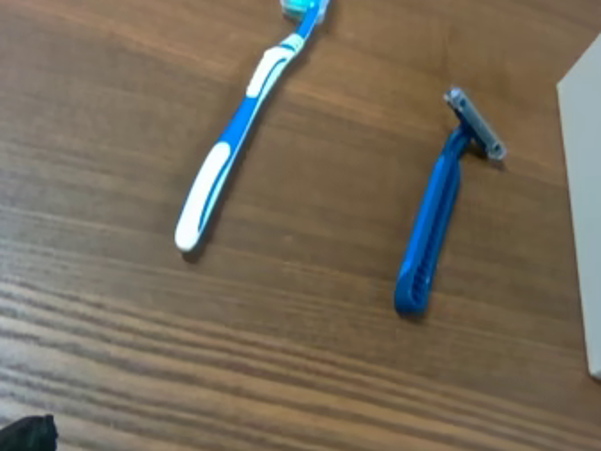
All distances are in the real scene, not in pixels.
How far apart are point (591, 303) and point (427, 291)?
81 mm

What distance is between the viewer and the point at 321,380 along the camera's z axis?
0.673 feet

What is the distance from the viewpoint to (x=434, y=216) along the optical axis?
24.3 cm

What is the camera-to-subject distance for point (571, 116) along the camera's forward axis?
31.0cm

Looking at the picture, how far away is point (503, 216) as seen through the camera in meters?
0.269

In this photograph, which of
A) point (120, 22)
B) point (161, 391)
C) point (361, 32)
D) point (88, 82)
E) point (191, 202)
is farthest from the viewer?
point (361, 32)

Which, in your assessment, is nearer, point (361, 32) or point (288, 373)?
point (288, 373)

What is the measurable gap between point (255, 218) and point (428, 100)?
124 millimetres

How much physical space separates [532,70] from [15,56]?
0.894 feet

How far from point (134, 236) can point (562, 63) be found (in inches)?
11.06

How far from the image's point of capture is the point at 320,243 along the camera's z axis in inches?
9.28

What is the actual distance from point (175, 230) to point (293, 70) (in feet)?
0.359

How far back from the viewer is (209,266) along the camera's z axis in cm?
21.8

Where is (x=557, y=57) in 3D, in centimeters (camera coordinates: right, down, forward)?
(16.0, -10.5, 35.3)

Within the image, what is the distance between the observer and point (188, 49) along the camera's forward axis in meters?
0.275

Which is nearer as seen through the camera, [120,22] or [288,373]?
[288,373]

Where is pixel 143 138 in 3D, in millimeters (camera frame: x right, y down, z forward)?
(-64, -35, 242)

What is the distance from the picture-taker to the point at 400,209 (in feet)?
0.838

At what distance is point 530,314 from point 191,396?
5.71 inches

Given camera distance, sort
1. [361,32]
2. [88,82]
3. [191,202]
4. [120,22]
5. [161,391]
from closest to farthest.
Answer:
[161,391] → [191,202] → [88,82] → [120,22] → [361,32]

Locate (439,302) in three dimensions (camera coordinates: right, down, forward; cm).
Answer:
(5.8, 3.2, 23.5)

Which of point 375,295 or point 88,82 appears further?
point 88,82

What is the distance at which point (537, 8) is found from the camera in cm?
37.9
